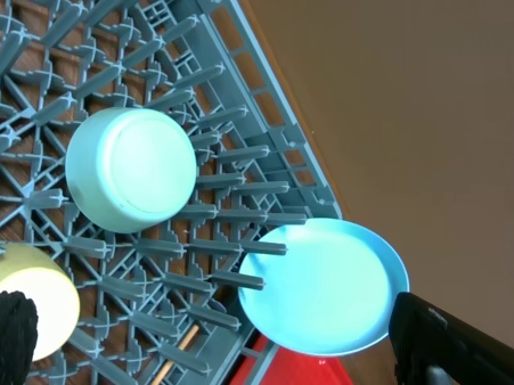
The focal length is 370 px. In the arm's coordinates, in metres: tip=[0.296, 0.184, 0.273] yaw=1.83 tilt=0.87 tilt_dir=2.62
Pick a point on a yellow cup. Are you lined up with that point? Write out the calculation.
Yellow cup: pixel (26, 272)
Where the gripper would land, going straight down: (22, 256)
Gap right in the image ≈ -0.002 m
Gap up in the image ≈ -0.008 m
Image right, in the arm's axes = (cos(yaw), sin(yaw)) = (cos(1.83), sin(1.83)) = (-0.256, 0.967)
Image up, in the arm's axes = (-sin(yaw), cos(yaw)) = (-0.967, -0.256)
Move = gap right · image right + gap up · image up = -0.002 · (-0.256, 0.967) + (-0.008) · (-0.967, -0.256) = (0.008, 0.000) m
Target = tip + move = (0.296, 0.184) + (0.008, 0.000) = (0.304, 0.184) m
Distance to move = √(0.008² + 0.000²) = 0.008 m
Lined up (within 0.02 m)? 0.008 < 0.02, so yes
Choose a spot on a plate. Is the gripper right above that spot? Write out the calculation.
Plate: pixel (320, 309)
Where the gripper would land, going straight down: (22, 256)
Gap right in the image ≈ 0.293 m
Gap up in the image ≈ -0.067 m
Image right, in the arm's axes = (cos(yaw), sin(yaw)) = (cos(1.83), sin(1.83)) = (-0.256, 0.967)
Image up, in the arm's axes = (-sin(yaw), cos(yaw)) = (-0.967, -0.256)
Move = gap right · image right + gap up · image up = 0.293 · (-0.256, 0.967) + (-0.067) · (-0.967, -0.256) = (-0.010, 0.300) m
Target = tip + move = (0.296, 0.184) + (-0.010, 0.300) = (0.286, 0.484) m
Distance to move = √((-0.010)² + 0.300²) = 0.300 m
Lined up (within 0.02 m)? 0.300 ≥ 0.02, so no
